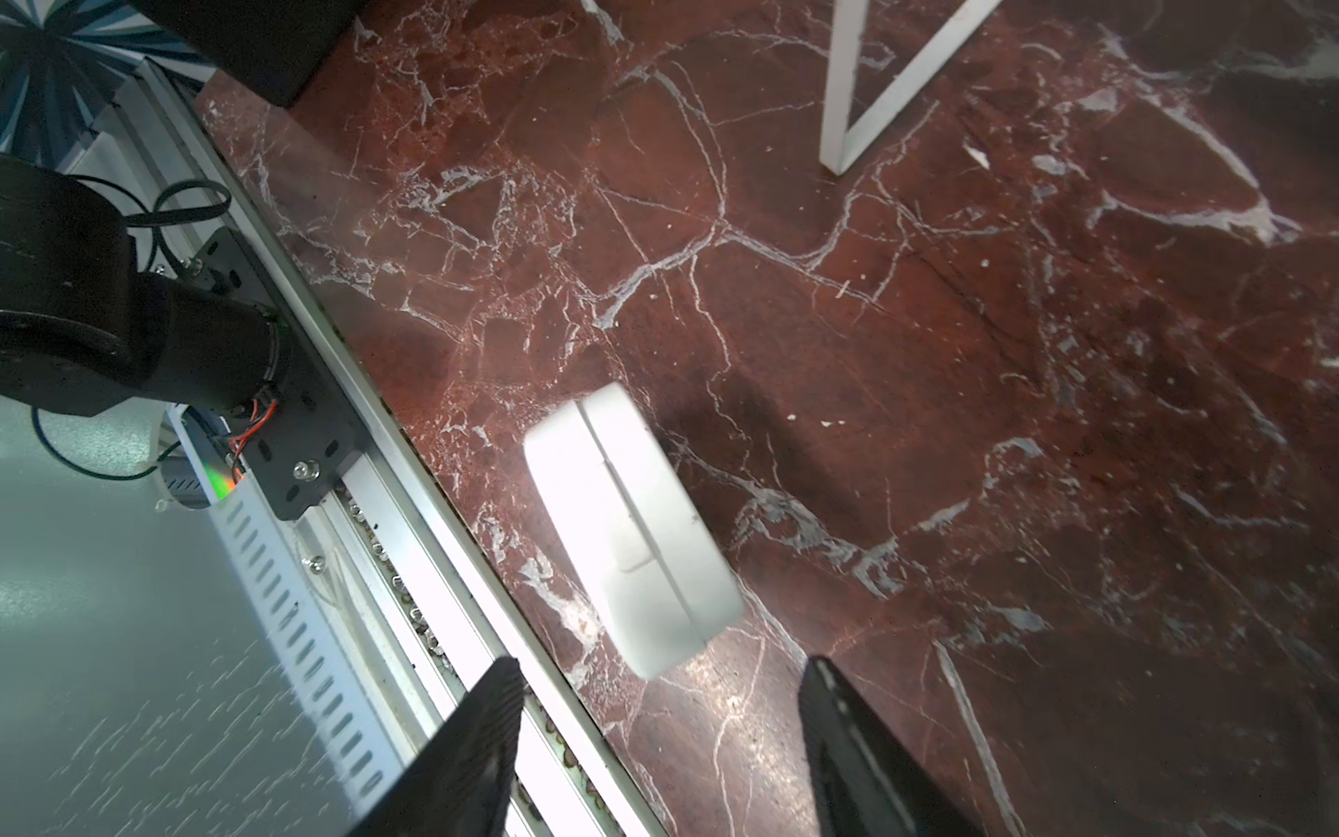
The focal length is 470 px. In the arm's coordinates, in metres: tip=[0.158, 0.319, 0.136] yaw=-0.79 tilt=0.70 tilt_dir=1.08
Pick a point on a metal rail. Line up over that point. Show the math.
Metal rail: pixel (406, 463)
Spot straight below the gripper: (696, 630)
Error right in the picture ≈ -0.183 m
Error up in the picture ≈ 0.056 m
Picture right, in the arm's axes = (cos(yaw), sin(yaw)) = (cos(-0.79), sin(-0.79)) = (0.704, -0.710)
Picture up, in the arm's axes = (-sin(yaw), cos(yaw)) = (0.710, 0.704)
Move = error right * picture right + error up * picture up = -0.183 * (0.704, -0.710) + 0.056 * (0.710, 0.704) = (-0.089, 0.169) m
Target = tip + move = (0.158, 0.319) + (-0.089, 0.169) = (0.069, 0.488) m
Length of the move = sqrt((-0.089)^2 + 0.169^2) = 0.191 m
Lined up already (within 0.02 m)? 0.191 >= 0.02, so no
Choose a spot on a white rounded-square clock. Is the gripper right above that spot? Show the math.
White rounded-square clock: pixel (630, 529)
Spot straight below the gripper: (696, 630)
Error right in the picture ≈ -0.017 m
Error up in the picture ≈ 0.027 m
Picture right, in the arm's axes = (cos(yaw), sin(yaw)) = (cos(-0.79), sin(-0.79)) = (0.704, -0.710)
Picture up, in the arm's axes = (-sin(yaw), cos(yaw)) = (0.710, 0.704)
Move = error right * picture right + error up * picture up = -0.017 * (0.704, -0.710) + 0.027 * (0.710, 0.704) = (0.007, 0.031) m
Target = tip + move = (0.158, 0.319) + (0.007, 0.031) = (0.165, 0.350) m
Length of the move = sqrt(0.007^2 + 0.031^2) = 0.032 m
Lined up (within 0.02 m)? 0.032 >= 0.02, so no
